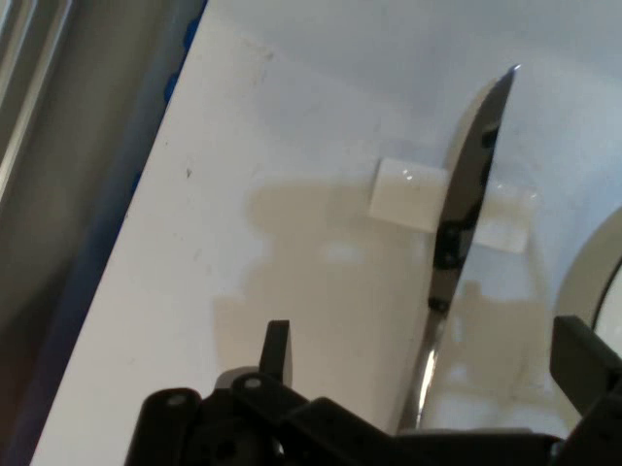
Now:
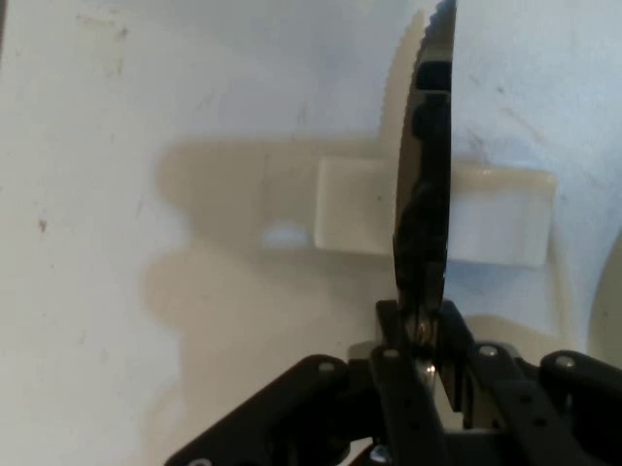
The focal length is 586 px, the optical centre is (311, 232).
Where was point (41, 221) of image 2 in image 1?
[188, 170]
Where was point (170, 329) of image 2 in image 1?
[259, 260]
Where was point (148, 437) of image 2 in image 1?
[229, 334]
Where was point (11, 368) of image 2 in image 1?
[147, 269]
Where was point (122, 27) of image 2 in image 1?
[270, 52]
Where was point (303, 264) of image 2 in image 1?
[358, 230]
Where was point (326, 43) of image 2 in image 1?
[401, 82]
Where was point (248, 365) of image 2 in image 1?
[307, 295]
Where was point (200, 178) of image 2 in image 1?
[300, 159]
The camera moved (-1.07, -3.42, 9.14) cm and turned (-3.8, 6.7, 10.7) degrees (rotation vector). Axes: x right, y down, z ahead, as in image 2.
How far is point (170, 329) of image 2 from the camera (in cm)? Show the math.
Same point in image 1: (259, 260)
Lens distortion: small
Without the rotation = (259, 260) rotated by (3.8, -6.7, -10.7) degrees = (192, 237)
Disparity in y = 237 - 329 = -92 px
Pixels from centre = 237 - 232 = 5 px
Depth = (focal length * move down - pixels from centre * move ahead) / disparity = (586 * (-3.42) - 5 * 9.14) / (-92) = (-2004.12 - 45.7) / (-92) = -2049.82 / (-92) = 22.3 cm
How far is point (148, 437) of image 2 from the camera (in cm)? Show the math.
Same point in image 1: (229, 334)
Lens distortion: small
Without the rotation = (229, 334) rotated by (3.8, -6.7, -10.7) degrees = (176, 316)
Disparity in y = 316 - 437 = -121 px
Pixels from centre = 316 - 232 = 84 px
Depth = (focal length * move down - pixels from centre * move ahead) / disparity = (586 * (-3.42) - 84 * 9.14) / (-121) = (-2004.12 - 767.76) / (-121) = -2771.88 / (-121) = 22.9 cm
